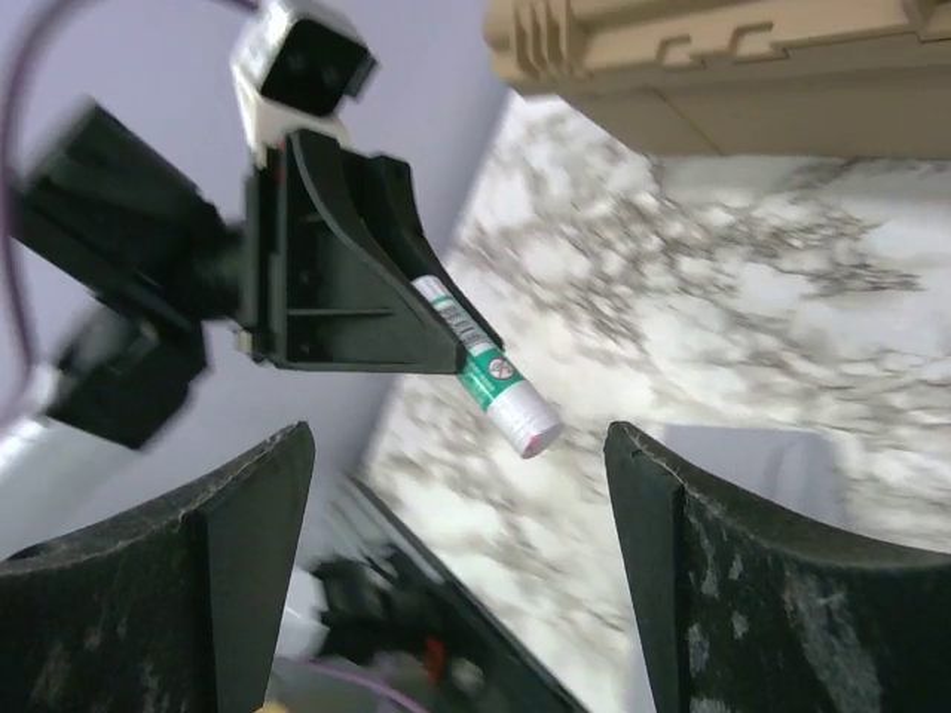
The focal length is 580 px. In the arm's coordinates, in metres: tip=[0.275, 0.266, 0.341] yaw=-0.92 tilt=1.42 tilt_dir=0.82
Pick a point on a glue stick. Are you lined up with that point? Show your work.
Glue stick: pixel (526, 419)
Where the gripper would land if lowered vertically: (870, 559)
Offset right in the picture ≈ -0.015 m
Offset up in the picture ≈ 0.020 m
Picture right, in the arm's axes = (cos(yaw), sin(yaw)) = (cos(-0.92), sin(-0.92)) = (0.606, -0.796)
Picture up, in the arm's axes = (-sin(yaw), cos(yaw)) = (0.796, 0.606)
Move = offset right × picture right + offset up × picture up = -0.015 × (0.606, -0.796) + 0.020 × (0.796, 0.606) = (0.007, 0.024) m
Goal = tip + move = (0.275, 0.266) + (0.007, 0.024) = (0.282, 0.290) m
Length of the move = √(0.007² + 0.024²) = 0.025 m
Lined up (within 0.02 m)? 0.025 ≥ 0.02, so no
